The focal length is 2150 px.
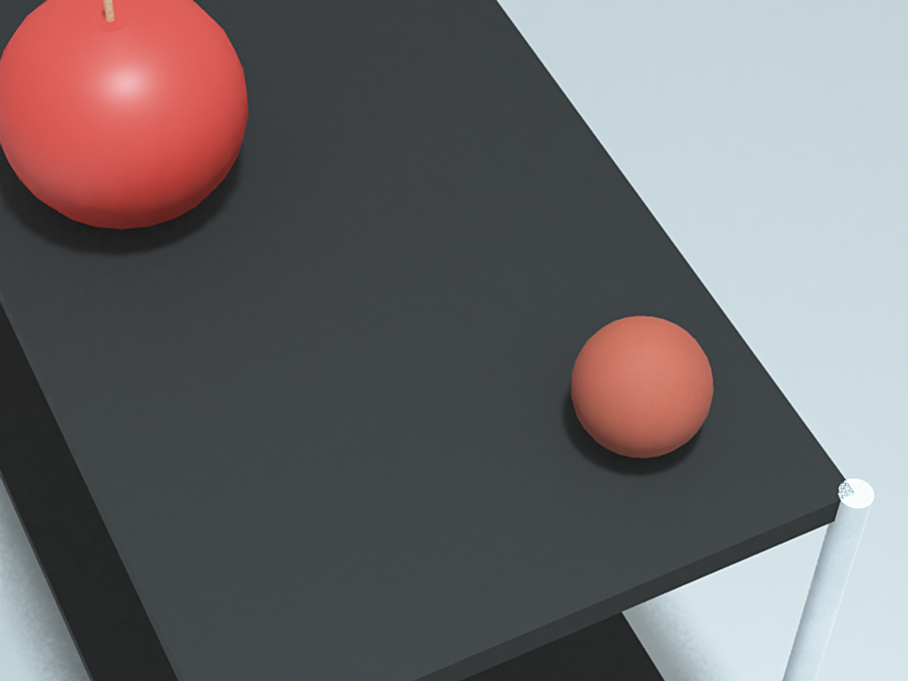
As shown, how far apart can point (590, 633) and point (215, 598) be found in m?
0.27

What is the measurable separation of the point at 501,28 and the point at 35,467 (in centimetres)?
27.9

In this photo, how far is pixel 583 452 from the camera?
2.016 ft

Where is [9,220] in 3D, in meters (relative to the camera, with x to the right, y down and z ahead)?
(-0.137, -0.037, 0.663)

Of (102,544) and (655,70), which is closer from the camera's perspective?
(102,544)

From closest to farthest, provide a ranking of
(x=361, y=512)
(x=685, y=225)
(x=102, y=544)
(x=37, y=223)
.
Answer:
(x=361, y=512), (x=37, y=223), (x=102, y=544), (x=685, y=225)

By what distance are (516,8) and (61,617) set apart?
0.39m

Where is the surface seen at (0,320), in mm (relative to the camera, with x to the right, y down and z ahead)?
(-191, -8, 908)

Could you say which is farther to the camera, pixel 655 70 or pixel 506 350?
pixel 655 70

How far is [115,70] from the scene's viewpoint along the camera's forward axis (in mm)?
611

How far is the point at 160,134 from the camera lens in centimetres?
61.5

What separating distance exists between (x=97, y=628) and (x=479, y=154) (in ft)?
0.84

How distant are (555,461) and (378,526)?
55mm

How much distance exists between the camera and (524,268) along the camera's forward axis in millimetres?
657

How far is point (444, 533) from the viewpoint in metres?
0.60

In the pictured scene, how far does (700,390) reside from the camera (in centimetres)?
59.1

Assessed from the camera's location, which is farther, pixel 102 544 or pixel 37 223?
pixel 102 544

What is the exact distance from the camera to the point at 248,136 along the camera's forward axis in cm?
68.8

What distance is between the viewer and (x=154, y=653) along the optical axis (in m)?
0.81

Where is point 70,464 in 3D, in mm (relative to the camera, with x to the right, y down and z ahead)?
(-154, 50, 864)

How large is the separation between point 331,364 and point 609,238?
0.322 feet

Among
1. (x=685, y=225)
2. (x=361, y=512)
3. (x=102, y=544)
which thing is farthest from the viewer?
(x=685, y=225)

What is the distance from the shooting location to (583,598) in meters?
0.58
